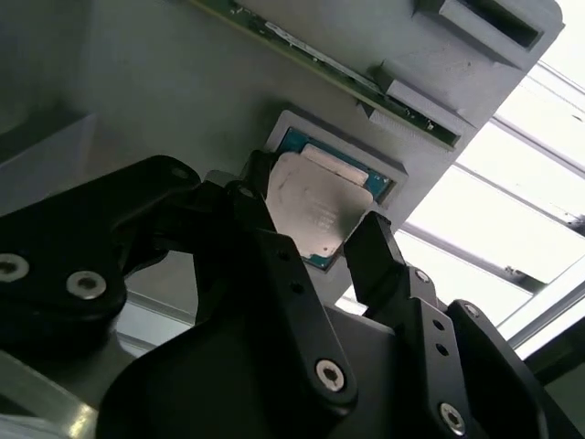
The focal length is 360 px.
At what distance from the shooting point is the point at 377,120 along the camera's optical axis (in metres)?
0.12

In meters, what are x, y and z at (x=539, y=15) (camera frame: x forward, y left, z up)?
(0.104, -0.072, 0.059)

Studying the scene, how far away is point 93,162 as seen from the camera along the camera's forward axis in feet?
0.52

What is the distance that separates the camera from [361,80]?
126 mm

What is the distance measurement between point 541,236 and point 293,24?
155 millimetres

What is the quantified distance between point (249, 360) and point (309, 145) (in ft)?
0.29

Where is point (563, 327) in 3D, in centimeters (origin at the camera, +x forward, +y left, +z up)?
(20.7, -15.8, -6.4)

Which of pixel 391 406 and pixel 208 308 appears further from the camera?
pixel 208 308

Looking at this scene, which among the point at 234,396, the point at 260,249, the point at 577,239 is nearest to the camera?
the point at 234,396

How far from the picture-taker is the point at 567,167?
0.16m

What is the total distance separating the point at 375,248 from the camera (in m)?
0.14

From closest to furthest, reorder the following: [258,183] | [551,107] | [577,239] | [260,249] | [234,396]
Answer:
[234,396] < [260,249] < [258,183] < [551,107] < [577,239]

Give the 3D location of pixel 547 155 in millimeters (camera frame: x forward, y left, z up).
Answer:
(157, -113, 27)

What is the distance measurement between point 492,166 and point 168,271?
16.6 centimetres

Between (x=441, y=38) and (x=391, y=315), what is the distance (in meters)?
0.10

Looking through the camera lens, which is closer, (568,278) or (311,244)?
(311,244)

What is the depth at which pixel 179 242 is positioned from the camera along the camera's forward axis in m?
0.10

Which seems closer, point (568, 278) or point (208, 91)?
point (208, 91)

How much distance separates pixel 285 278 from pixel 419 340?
3.5 cm

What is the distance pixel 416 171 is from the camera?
15.5 cm

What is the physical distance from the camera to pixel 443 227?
178 mm

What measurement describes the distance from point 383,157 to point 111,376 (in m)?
0.12

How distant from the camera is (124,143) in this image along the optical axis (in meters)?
0.15
